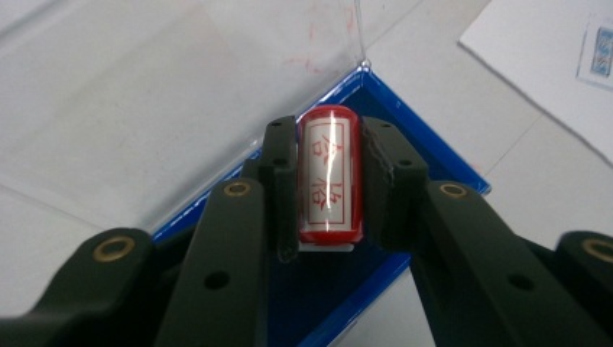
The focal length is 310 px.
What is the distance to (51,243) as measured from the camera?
15.0 centimetres

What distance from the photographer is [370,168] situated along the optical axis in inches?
3.87

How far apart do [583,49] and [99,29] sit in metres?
0.271

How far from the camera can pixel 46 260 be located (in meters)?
0.148

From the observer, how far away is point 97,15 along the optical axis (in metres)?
0.179

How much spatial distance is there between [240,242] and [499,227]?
0.054 metres

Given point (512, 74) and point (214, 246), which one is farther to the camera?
point (512, 74)

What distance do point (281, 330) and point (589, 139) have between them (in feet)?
0.589

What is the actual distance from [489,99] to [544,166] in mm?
44

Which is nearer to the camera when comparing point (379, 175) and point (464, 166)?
point (379, 175)

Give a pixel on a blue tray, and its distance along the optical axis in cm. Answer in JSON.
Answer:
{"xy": [434, 155], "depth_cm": 14.5}

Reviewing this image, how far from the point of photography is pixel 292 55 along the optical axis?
173 mm

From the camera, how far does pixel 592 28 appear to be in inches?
6.86

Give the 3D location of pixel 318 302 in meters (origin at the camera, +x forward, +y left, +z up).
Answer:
(0.130, -0.006, -0.054)

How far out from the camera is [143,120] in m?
0.164

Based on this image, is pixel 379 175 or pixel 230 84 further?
pixel 230 84

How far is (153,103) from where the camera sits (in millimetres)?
167

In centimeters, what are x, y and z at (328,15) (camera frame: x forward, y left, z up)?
(17.8, -1.4, 9.0)

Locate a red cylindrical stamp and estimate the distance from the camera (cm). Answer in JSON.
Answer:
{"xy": [328, 177], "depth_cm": 10.3}
